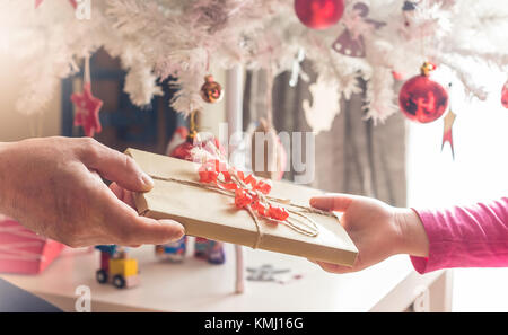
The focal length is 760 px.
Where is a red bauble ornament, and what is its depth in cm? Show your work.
Pixel: (423, 97)
Opposite edges: (422, 67), (425, 122)
Span in the image = sqrt((425 - 422)^2 + (122 - 67)^2) = 55 px
Physical span: about 6.7 cm
Distance from the camera = focal length * physical span / span in the image = 760 * 6.7 / 55 = 92.6 cm
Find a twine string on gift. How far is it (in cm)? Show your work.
Pixel: (292, 218)
Opposite edges: (150, 175), (317, 227)
Span in the image = sqrt((317 - 150)^2 + (227 - 175)^2) = 175 px
Physical span: about 18.0 cm
Distance from the camera = focal length * physical span / span in the image = 760 * 18.0 / 175 = 78.2 cm
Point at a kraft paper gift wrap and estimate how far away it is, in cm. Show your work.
Pixel: (234, 219)
Opposite edges: (125, 151), (356, 253)
Span in the image = sqrt((356 - 125)^2 + (253 - 151)^2) = 253 px
Physical span: about 24.6 cm
Distance from the camera = focal length * physical span / span in the image = 760 * 24.6 / 253 = 73.9 cm
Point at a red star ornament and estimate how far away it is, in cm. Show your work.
Pixel: (87, 111)
Opposite edges: (85, 84), (92, 137)
Span in the image = sqrt((92 - 85)^2 + (137 - 84)^2) = 53 px
Physical span: about 7.5 cm
Distance from the camera = focal length * physical span / span in the image = 760 * 7.5 / 53 = 107.5 cm
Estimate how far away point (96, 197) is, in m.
0.686
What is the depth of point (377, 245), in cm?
88.2
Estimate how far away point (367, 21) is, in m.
0.977
